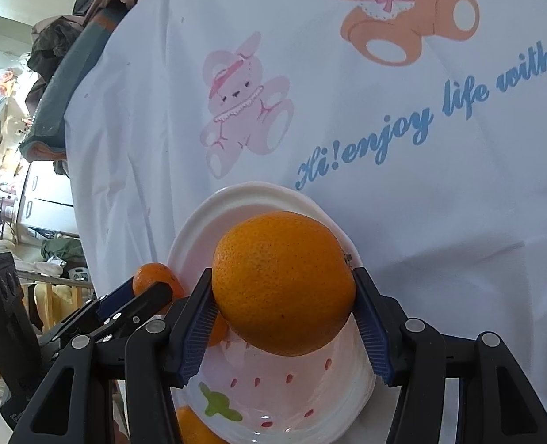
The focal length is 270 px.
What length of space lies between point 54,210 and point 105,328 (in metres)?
2.473

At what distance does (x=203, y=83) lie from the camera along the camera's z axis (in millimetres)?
274

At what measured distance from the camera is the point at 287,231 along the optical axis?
4.01 inches

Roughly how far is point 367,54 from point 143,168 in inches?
11.40

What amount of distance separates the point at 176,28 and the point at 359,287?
1.411ft

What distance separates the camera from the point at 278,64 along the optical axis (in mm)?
201

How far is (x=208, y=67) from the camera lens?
0.888 feet

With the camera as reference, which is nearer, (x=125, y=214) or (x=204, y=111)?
(x=204, y=111)

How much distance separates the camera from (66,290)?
1484 mm

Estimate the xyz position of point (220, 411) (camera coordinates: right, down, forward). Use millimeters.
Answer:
(-43, 153, 178)

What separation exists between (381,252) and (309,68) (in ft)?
0.462

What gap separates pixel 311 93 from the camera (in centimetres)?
17.6

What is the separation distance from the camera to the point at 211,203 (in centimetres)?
21.1

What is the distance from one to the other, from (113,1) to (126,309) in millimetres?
871

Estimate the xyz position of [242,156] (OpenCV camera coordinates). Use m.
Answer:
(-0.025, -0.054, 0.220)

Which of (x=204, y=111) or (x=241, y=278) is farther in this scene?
(x=204, y=111)

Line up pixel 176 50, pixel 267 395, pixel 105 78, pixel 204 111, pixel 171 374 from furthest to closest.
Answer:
pixel 105 78 > pixel 176 50 > pixel 204 111 > pixel 267 395 > pixel 171 374

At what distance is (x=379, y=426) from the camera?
0.115 meters

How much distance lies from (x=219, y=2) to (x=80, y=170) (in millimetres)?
350

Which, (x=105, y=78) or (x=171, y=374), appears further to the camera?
(x=105, y=78)

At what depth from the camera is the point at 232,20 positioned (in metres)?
0.253

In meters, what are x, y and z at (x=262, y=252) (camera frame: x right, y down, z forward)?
(-0.004, 0.011, 0.097)

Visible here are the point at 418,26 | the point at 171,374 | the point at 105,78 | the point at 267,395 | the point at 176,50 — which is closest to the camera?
the point at 171,374
